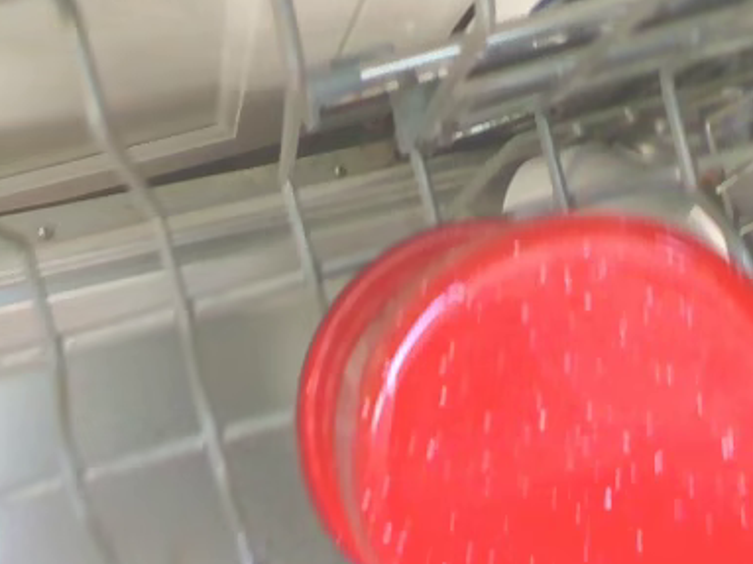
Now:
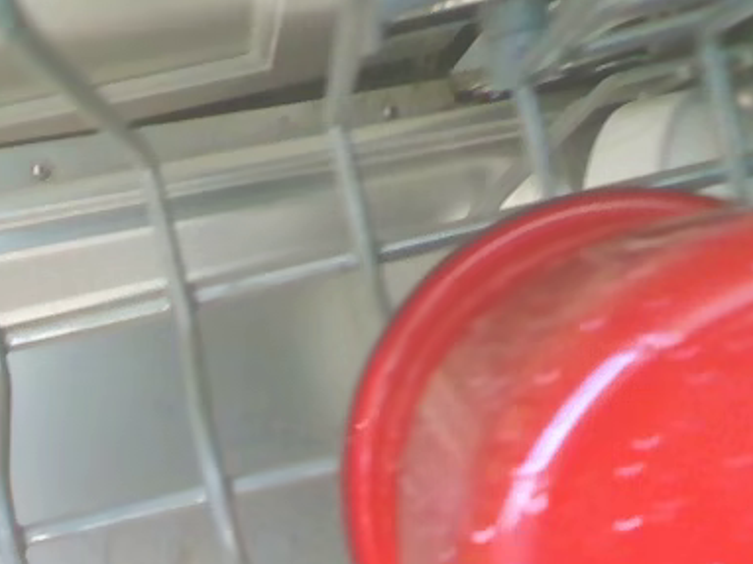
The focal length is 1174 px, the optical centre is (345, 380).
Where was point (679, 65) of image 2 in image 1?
[575, 125]
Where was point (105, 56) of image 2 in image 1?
[91, 131]
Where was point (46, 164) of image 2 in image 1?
[49, 226]
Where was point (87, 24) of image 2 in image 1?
[77, 106]
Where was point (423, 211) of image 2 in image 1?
[371, 254]
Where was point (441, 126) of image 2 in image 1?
[383, 182]
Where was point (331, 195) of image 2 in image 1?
[291, 243]
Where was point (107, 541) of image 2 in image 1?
[107, 547]
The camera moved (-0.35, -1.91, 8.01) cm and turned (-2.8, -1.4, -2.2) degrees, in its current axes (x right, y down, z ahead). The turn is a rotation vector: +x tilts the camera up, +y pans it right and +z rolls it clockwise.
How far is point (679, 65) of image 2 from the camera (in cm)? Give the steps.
Match in image 1: (575, 125)
Lens distortion: small
Without the rotation = (575, 125) rotated by (2.8, 1.4, 2.2) degrees = (619, 73)
Disparity in x = 619 - 679 = -60 px
Pixels from centre = 619 - 345 = 274 px
Depth = (focal length · move right - pixels from centre · move ahead) / disparity = (1174 · (-0.35) - 274 · 8.01) / (-60) = (-410.9 - 2194.74) / (-60) = -2605.64 / (-60) = 43.4 cm
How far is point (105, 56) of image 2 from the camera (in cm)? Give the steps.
Match in image 1: (91, 131)
Lens distortion: small
Without the rotation = (91, 131) rotated by (2.8, 1.4, 2.2) degrees = (129, 63)
Disparity in x = 129 - 105 = 24 px
Pixels from centre = 129 - 345 = -216 px
Depth = (focal length · move right - pixels from centre · move ahead) / disparity = (1174 · (-0.35) - (-216) · 8.01) / 24 = (-410.9 - (-1730.16)) / 24 = 1319.26 / 24 = 55.0 cm
